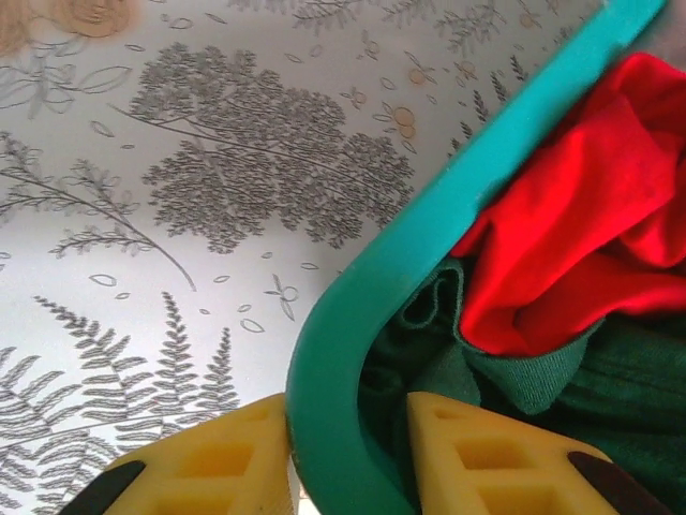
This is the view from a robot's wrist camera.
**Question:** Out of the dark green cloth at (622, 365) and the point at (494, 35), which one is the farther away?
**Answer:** The point at (494, 35).

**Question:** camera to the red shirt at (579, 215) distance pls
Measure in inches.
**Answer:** Approx. 3.8 inches.

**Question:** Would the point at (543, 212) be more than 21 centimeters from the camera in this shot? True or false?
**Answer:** False.

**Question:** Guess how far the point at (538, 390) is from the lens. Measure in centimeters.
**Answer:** Approx. 10.0 centimeters.

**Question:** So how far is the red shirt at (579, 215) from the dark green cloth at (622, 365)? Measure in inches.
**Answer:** Approx. 1.5 inches.

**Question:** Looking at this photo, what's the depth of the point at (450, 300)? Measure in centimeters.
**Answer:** Approx. 10.1 centimeters.

